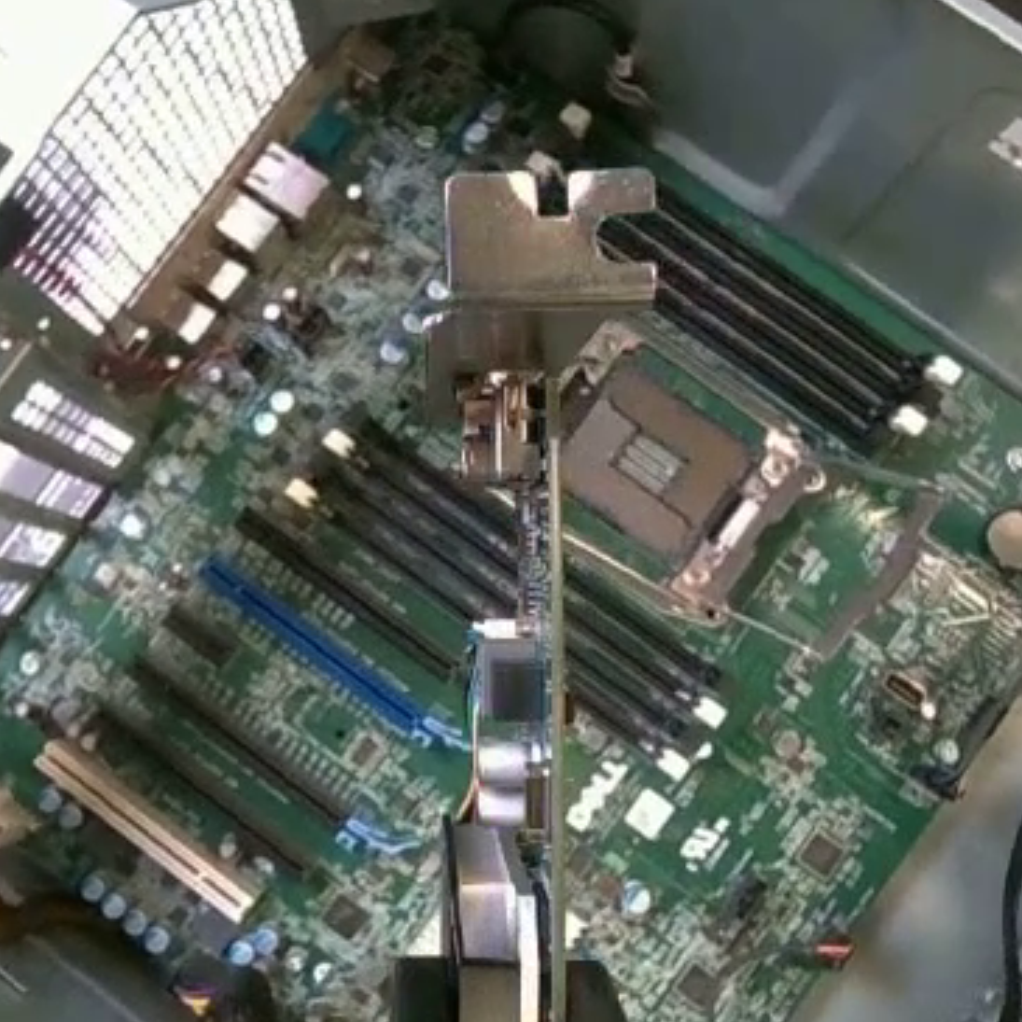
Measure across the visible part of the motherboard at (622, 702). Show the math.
Physical size ≈ 28.9 cm
Edges: (162, 402), (889, 877)
Apparent size = √((889 − 162)² + (877 − 402)²) = 868 px
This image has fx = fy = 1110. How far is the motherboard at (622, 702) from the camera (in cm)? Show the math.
Depth = focal length × physical size ÷ apparent size = 1110 × 28.9 ÷ 868 = 37.0 cm
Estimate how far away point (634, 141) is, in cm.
38.0
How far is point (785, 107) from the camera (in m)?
0.316
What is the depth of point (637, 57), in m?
0.347
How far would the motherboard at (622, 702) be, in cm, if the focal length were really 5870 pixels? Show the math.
Depth = focal length × physical size ÷ apparent size = 5870 × 28.9 ÷ 868 = 195.4 cm
